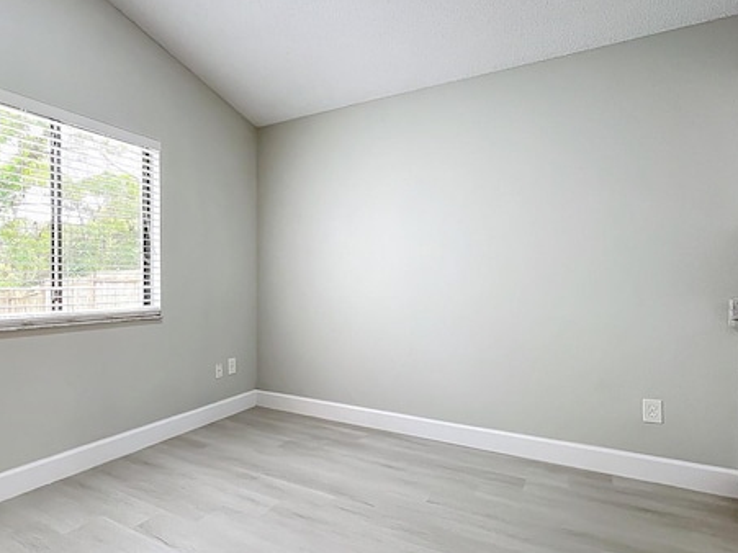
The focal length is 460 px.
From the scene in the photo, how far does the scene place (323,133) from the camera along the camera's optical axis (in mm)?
3691

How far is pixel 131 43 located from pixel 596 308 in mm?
3301

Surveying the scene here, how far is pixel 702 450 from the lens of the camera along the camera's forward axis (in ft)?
8.62

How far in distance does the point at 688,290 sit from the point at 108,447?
3386 mm

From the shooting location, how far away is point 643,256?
9.03 ft

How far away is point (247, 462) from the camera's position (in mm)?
2722

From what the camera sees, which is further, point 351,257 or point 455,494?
point 351,257

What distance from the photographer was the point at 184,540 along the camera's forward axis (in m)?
1.86

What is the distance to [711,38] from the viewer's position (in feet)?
8.62

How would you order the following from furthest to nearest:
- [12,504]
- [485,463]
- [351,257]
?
[351,257], [485,463], [12,504]

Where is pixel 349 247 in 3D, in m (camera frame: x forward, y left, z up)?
(3.60, 0.17, 0.22)

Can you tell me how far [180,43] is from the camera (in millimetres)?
3009

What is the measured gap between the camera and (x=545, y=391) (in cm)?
296

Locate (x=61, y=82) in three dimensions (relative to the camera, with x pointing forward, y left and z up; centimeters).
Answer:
(240, 173, 109)

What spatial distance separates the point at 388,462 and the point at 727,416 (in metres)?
1.77

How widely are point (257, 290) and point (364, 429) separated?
59.3 inches

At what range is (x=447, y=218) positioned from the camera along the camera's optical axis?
324cm

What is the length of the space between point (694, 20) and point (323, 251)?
2.56 m

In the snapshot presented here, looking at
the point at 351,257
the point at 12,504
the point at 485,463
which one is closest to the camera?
the point at 12,504

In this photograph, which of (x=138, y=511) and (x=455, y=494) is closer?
(x=138, y=511)

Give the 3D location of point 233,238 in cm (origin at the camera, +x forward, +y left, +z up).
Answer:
(371, 114, 32)

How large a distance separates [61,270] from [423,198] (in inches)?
92.9
